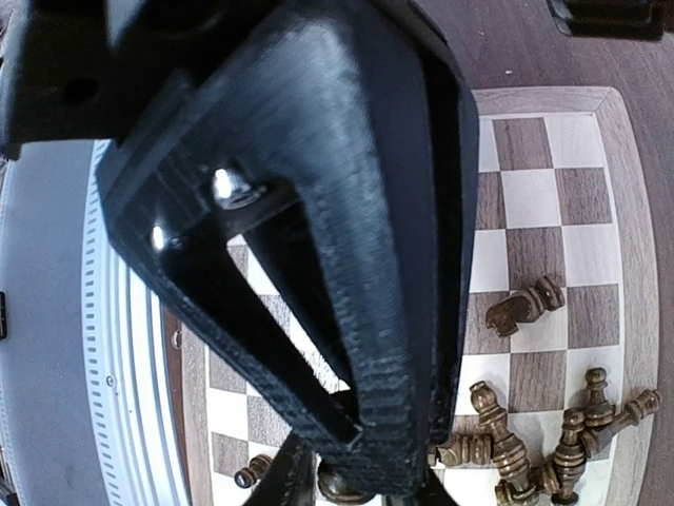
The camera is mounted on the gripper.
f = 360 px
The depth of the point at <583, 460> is 0.122 meters.
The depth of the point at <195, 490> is 0.201 meters.
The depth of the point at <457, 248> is 0.064 meters.
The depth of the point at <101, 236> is 0.302 meters.
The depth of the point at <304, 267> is 0.086 meters.
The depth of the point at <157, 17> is 0.028 meters.
